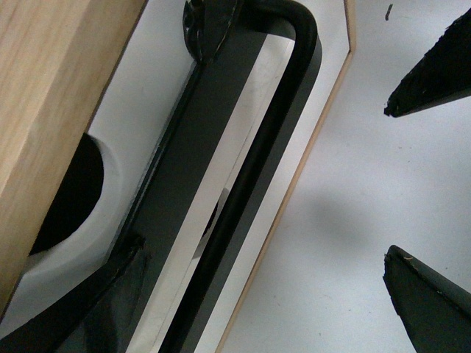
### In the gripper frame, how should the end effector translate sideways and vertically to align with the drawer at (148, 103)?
Left 3.4cm, then up 4.6cm.

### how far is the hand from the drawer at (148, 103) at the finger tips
5.8cm.

